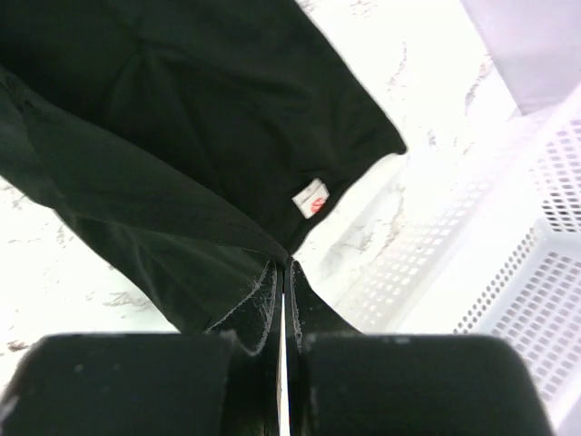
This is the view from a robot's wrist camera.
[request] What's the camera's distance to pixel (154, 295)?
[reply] About 27.1 cm
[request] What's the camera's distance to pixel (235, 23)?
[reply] About 26.8 cm
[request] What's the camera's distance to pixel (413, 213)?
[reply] About 36.6 cm
